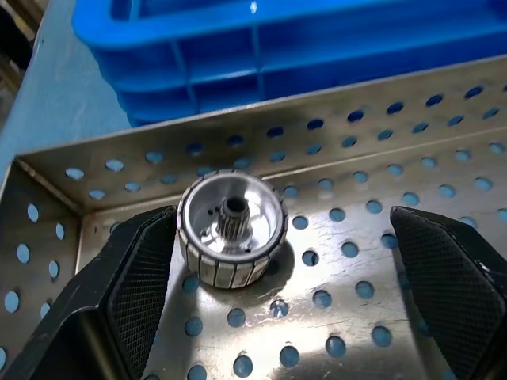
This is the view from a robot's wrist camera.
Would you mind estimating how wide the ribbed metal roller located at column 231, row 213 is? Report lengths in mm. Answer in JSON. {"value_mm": 30}
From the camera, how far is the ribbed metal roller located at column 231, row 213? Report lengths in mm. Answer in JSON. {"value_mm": 82}
